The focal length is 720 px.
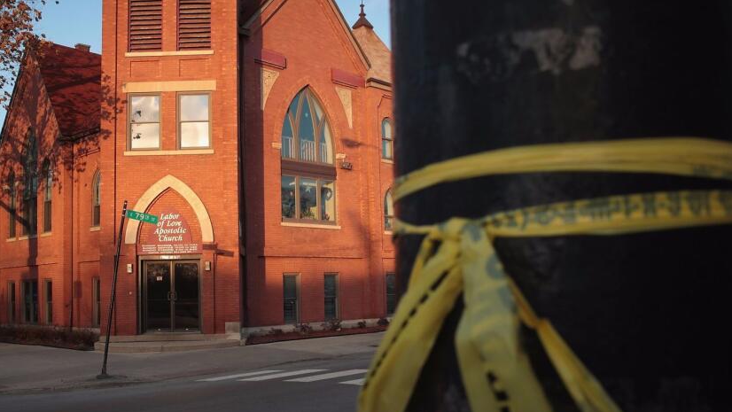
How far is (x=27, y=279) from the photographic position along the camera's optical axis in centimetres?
2819

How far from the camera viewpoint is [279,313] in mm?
24149

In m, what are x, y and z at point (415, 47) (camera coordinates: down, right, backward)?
(-0.27, 0.08, -1.23)

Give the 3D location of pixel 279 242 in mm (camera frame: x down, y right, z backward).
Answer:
(1243, -2958, -24500)

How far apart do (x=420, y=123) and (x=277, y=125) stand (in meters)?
24.1

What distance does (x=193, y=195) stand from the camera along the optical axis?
21992mm

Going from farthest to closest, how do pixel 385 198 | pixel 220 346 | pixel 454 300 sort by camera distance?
pixel 385 198 → pixel 220 346 → pixel 454 300

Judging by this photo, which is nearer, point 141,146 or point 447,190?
point 447,190

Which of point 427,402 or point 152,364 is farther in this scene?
point 152,364

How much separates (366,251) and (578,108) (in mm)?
26590

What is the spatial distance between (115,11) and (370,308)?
13.9 metres

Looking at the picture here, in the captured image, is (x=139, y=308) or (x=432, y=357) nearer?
(x=432, y=357)

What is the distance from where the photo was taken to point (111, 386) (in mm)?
13774

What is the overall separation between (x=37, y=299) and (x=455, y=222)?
29.6 meters

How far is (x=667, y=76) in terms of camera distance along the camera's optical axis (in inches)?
42.0

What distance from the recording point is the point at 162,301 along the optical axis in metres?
21.7

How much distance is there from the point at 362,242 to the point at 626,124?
26458mm

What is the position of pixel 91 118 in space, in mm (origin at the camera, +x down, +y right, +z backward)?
(-3191, -9978, -25800)

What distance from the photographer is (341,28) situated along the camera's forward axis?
2801cm

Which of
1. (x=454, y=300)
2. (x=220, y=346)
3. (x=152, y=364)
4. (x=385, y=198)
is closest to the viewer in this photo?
(x=454, y=300)

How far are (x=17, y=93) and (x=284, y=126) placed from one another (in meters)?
12.4

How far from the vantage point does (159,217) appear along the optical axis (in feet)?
71.8

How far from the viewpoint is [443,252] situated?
109 centimetres
